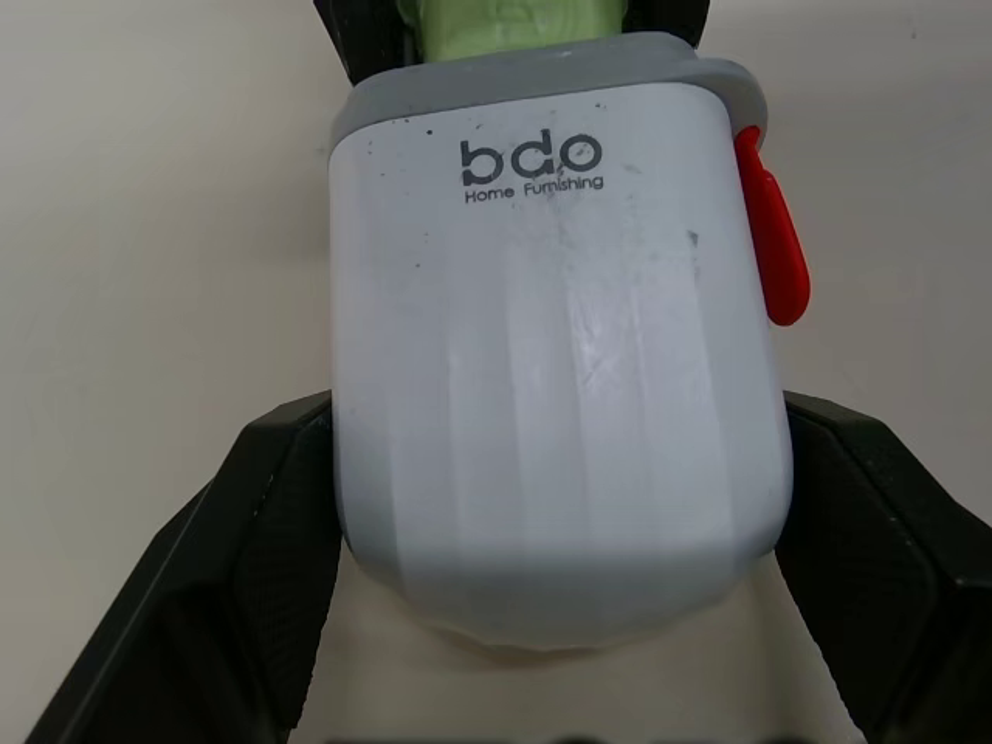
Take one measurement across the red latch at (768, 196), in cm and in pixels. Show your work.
Actual size ≈ 3.2 cm
Opposite edges: (754, 127), (794, 323)
Size in the image = √((794 - 754)² + (323 - 127)²) = 200 px
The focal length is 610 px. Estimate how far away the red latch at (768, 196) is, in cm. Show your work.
Distance = focal length · actual size / size in the image = 610 · 3.2 / 200 = 9.8 cm
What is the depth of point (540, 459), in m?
0.071
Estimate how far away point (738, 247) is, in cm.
8.0
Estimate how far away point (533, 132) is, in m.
0.084
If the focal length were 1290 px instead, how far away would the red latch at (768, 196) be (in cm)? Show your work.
Distance = focal length · actual size / size in the image = 1290 · 3.2 / 200 = 20.6 cm
